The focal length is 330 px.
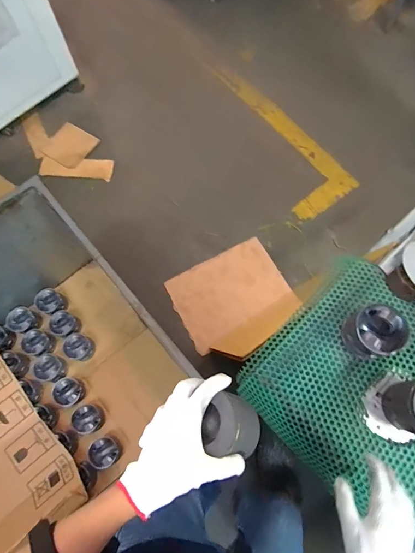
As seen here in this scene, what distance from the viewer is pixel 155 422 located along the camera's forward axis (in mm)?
414

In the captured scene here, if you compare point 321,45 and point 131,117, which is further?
point 321,45

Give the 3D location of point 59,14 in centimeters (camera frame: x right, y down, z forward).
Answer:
(-97.4, -171.8, 221.4)

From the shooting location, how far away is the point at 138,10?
176.8cm

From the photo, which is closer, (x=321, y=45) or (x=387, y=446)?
(x=387, y=446)

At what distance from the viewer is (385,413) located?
576mm

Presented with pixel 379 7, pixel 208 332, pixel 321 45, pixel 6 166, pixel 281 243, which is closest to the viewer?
pixel 208 332

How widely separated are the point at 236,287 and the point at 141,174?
0.88 meters

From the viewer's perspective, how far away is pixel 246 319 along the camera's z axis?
1440 millimetres

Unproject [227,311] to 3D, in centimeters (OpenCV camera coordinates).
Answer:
(8.9, 15.8, 146.3)

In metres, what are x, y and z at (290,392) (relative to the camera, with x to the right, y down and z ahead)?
(0.154, 0.214, 0.598)

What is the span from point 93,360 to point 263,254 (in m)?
0.87

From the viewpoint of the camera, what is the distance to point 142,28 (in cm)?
180.1

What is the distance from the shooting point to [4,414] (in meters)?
1.03

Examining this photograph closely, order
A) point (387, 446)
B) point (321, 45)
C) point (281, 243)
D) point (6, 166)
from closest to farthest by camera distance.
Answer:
point (387, 446)
point (281, 243)
point (6, 166)
point (321, 45)

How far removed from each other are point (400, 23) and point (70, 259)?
2.21 m

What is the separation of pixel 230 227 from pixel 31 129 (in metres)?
1.22

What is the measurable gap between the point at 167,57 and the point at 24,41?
2.352 feet

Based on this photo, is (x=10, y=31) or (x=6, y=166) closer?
(x=10, y=31)

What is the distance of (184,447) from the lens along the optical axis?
0.38 m

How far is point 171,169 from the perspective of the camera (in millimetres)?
1937

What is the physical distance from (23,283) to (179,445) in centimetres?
106.6

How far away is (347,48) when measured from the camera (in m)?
2.12
